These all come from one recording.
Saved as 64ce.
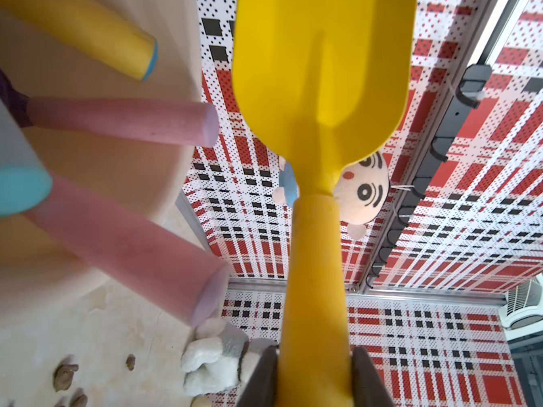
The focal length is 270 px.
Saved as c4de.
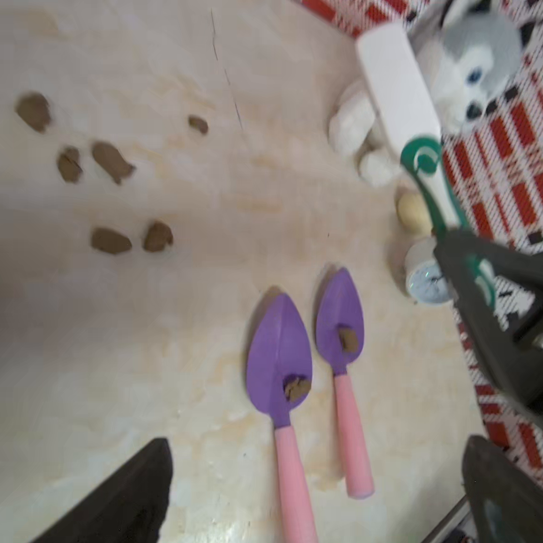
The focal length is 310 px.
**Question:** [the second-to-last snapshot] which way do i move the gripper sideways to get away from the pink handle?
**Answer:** Right

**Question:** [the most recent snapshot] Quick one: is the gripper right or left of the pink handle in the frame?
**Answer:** Left

